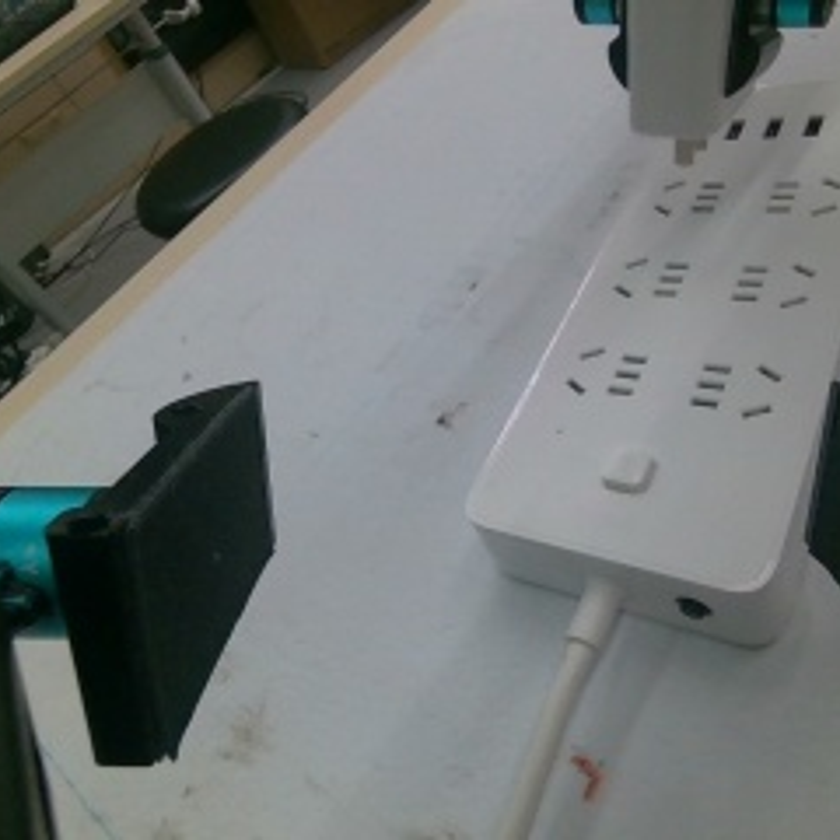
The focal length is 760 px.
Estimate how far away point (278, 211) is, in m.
0.448
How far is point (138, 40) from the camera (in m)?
1.635
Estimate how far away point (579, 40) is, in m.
0.449
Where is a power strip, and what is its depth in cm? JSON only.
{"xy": [645, 481], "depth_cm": 20.1}
